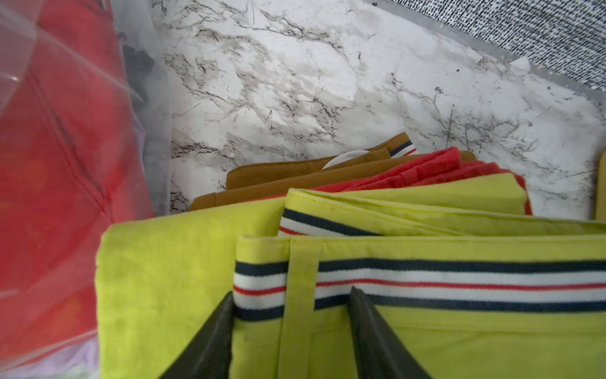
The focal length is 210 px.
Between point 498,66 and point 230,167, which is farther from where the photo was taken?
point 498,66

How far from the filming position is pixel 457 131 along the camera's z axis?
239 millimetres

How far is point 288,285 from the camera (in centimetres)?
8.5

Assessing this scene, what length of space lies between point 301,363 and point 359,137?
0.636 feet

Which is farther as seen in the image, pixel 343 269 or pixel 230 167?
pixel 230 167

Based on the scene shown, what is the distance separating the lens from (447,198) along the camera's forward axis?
0.368 ft

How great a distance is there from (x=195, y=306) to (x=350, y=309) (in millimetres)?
67

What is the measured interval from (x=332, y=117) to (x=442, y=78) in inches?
5.60

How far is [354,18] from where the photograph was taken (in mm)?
254

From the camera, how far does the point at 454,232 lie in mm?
100

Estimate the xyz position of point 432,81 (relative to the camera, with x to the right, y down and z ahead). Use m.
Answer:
(0.161, -0.113, 0.248)

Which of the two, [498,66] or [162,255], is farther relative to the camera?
[498,66]

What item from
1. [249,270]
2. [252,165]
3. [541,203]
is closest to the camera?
[249,270]

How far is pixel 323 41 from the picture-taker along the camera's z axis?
0.244 m

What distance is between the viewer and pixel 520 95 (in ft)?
0.821

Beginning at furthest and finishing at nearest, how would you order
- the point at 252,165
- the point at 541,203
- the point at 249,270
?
the point at 541,203 > the point at 252,165 > the point at 249,270

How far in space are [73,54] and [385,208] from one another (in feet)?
0.678

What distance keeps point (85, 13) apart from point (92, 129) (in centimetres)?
8.2

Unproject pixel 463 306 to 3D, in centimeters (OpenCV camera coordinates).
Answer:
(7.2, 4.9, 9.1)

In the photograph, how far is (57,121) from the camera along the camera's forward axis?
0.120m

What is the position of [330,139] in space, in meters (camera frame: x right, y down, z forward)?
(0.037, -0.044, 0.224)

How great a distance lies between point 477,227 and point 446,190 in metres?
0.021

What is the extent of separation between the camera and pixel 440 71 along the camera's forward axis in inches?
9.81
